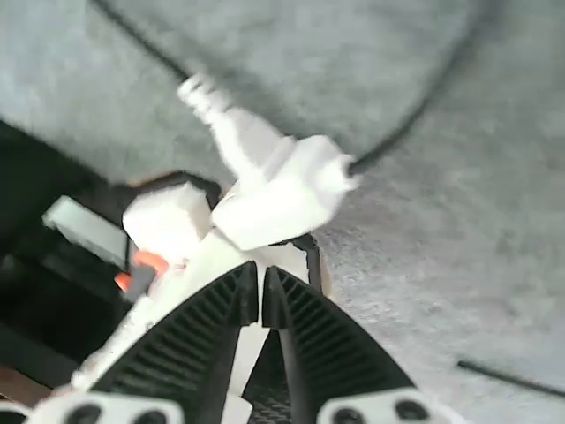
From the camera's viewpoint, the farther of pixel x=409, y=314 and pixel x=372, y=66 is pixel x=409, y=314.
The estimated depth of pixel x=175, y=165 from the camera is 0.18 m.
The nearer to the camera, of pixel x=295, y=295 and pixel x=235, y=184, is pixel x=295, y=295.
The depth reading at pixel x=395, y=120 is 0.12 m.
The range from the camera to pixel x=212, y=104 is 0.13 m.
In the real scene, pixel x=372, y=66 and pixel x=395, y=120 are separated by 0.02 m, point to point.
